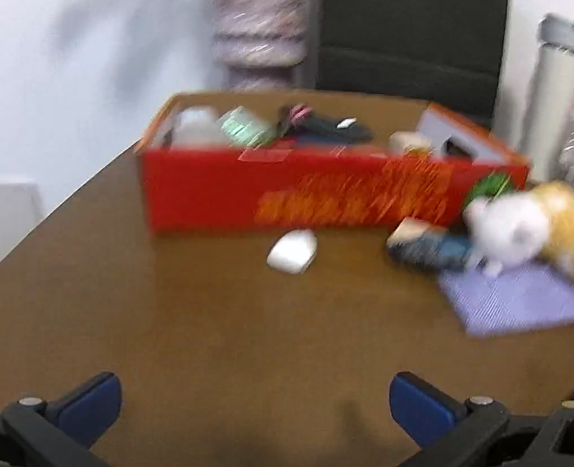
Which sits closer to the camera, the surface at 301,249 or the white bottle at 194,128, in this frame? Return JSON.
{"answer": "surface at 301,249"}
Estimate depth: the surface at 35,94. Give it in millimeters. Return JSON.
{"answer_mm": 692}
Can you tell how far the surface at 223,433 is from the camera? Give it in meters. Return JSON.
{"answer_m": 0.173}
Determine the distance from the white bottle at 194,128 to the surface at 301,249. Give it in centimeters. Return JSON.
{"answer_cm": 15.9}
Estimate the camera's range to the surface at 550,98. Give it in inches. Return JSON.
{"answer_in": 17.9}
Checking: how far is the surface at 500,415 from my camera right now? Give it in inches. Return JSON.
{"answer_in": 3.3}
